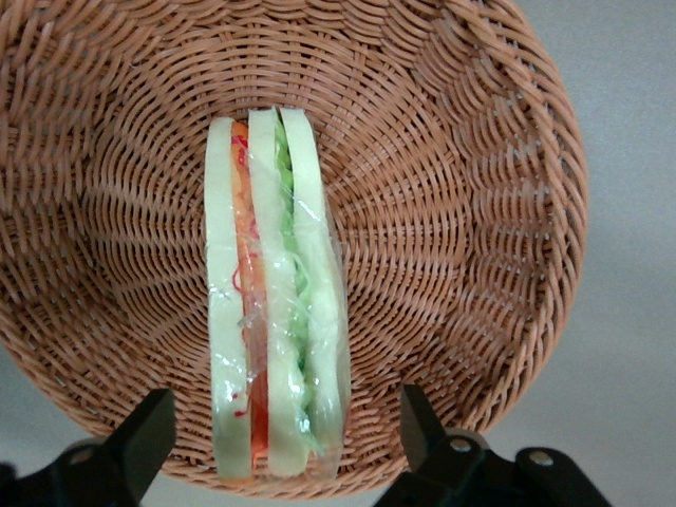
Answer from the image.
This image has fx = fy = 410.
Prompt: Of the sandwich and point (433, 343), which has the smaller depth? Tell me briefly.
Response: I'd say the sandwich.

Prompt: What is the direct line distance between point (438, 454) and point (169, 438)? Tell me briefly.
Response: roughly 0.094 metres

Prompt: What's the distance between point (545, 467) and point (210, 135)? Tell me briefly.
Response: About 0.169 metres apart.

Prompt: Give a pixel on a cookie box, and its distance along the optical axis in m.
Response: I can't answer that: there isn't a cookie box in the photo.

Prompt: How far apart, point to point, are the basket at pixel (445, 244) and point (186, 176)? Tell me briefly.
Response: approx 0.145 metres

